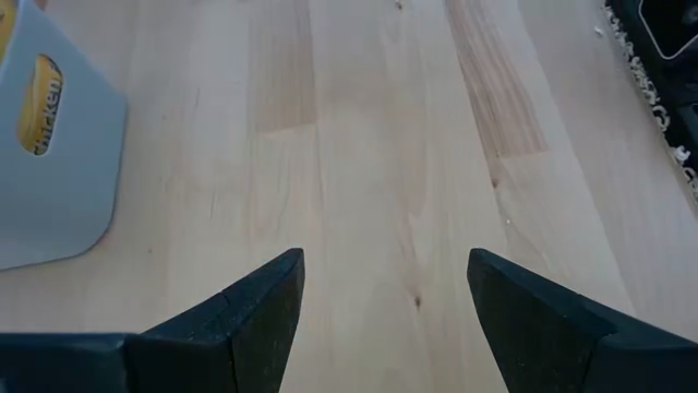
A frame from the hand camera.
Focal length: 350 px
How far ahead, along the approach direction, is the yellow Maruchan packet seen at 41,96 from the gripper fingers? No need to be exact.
9 cm forward.
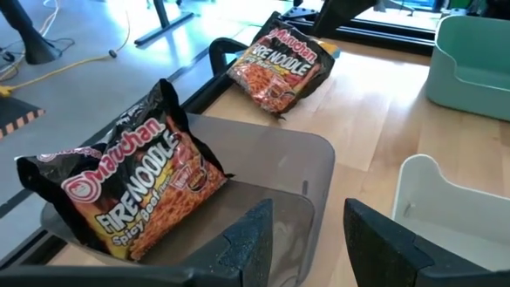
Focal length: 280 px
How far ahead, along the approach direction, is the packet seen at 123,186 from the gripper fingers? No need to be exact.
10 cm forward.
